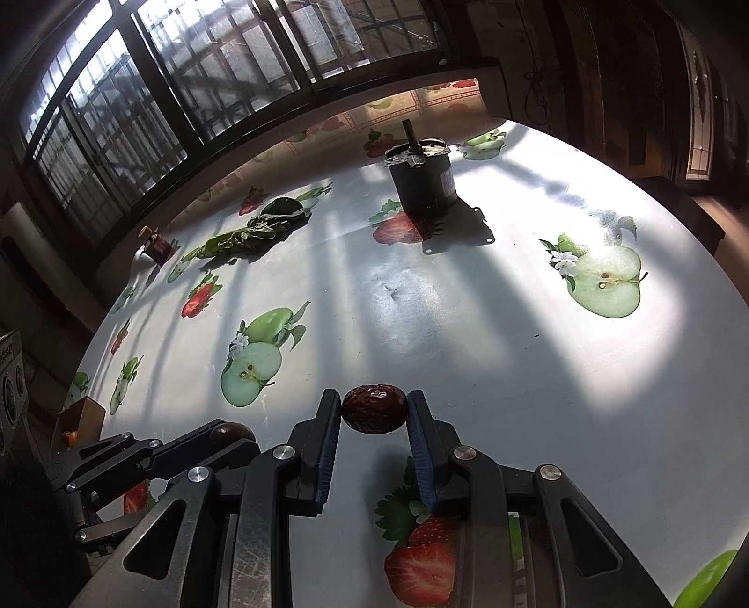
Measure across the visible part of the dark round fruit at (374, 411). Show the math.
Real size ≈ 2.1 cm
Endpoints: (373, 384), (375, 433)
Size in the image = √((375 - 373)² + (433 - 384)²) = 49 px
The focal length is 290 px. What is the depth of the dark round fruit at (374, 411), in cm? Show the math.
Distance = focal length × real size / size in the image = 290 × 2.1 / 49 = 12.4 cm
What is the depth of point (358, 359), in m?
0.177
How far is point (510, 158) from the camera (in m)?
0.260
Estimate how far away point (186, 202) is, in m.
1.086
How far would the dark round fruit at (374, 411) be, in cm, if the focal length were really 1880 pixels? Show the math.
Distance = focal length × real size / size in the image = 1880 × 2.1 / 49 = 80.6 cm
